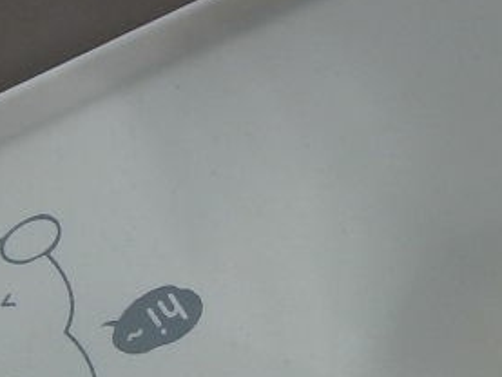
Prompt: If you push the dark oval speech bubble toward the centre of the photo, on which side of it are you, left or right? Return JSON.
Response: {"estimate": "left"}

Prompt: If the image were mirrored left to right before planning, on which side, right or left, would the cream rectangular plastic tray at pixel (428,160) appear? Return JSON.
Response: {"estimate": "left"}

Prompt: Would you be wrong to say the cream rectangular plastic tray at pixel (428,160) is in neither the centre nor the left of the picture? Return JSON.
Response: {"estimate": "no"}

